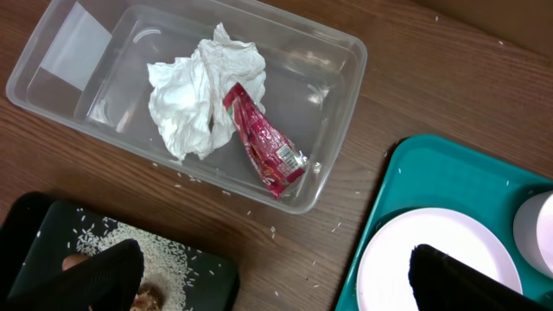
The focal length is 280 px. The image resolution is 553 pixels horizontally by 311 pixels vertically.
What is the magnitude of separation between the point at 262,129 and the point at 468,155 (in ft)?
0.874

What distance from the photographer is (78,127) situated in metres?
0.325

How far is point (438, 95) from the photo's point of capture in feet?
1.258

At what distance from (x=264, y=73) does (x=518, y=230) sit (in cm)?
36.5

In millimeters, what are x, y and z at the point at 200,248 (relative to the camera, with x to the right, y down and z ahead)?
(-97, 114, 347)

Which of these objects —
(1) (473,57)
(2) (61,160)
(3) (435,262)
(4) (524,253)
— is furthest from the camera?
(1) (473,57)

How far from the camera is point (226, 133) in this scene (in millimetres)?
347

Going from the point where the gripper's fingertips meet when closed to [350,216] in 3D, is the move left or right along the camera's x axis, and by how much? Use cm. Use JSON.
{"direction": "right", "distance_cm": 9.2}

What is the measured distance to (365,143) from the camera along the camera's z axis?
0.371 metres

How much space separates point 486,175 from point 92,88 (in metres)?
0.527

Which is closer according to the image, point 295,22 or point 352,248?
point 295,22

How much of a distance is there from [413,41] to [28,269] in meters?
0.585

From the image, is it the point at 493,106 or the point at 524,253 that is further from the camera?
the point at 493,106

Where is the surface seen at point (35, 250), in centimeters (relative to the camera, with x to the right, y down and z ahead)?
(-29.8, 11.5, 34.2)

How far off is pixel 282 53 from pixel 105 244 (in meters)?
0.332

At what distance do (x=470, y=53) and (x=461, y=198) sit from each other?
207 mm

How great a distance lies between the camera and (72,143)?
367 millimetres

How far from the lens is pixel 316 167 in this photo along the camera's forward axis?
0.355 meters

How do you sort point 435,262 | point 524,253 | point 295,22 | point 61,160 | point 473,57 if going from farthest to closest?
1. point 473,57
2. point 61,160
3. point 524,253
4. point 295,22
5. point 435,262

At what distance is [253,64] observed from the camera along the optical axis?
0.352 meters

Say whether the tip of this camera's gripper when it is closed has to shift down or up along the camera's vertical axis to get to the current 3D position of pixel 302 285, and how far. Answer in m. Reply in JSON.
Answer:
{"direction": "down", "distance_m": 0.123}

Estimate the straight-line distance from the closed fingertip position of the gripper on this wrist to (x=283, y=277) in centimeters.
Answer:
27.1

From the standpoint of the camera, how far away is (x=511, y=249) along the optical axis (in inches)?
13.58

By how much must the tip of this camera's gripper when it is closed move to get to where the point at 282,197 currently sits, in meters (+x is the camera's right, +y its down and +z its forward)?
(0.007, 0.017, 0.255)

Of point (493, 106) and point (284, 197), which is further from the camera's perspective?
point (493, 106)

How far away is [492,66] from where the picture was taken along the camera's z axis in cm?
39.1

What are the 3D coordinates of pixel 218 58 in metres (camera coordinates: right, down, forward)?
(-0.074, -0.123, 0.349)
